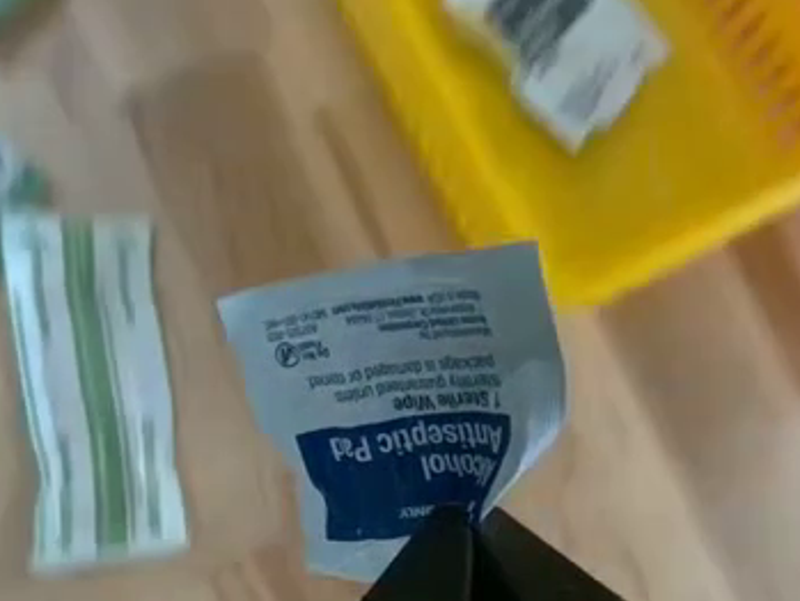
If I want a cropped picture showing the green-striped sachet @ column 79, row 260 without the small white sachet @ column 400, row 352, should I cut from the left or right side?
Right
If objects in the photo were listed from top to bottom, which of the green-striped sachet @ column 79, row 260 or the small white sachet @ column 400, row 352 would come earlier?
The green-striped sachet
Assuming they are the same real size, which would fill less of this camera's frame, the green-striped sachet @ column 79, row 260 or the small white sachet @ column 400, row 352?
The green-striped sachet
If the arm drove the camera straight at either of the small white sachet @ column 400, row 352 or the green-striped sachet @ column 79, row 260 at the same speed, which would leave more time to stop before impact?
The green-striped sachet
Would the horizontal pixel coordinate of the centre be larger than that of the green-striped sachet @ column 79, row 260?
Yes
Scanning the photo bottom row first and moving up, which gets encountered earlier, the small white sachet @ column 400, row 352 or the green-striped sachet @ column 79, row 260?
The small white sachet
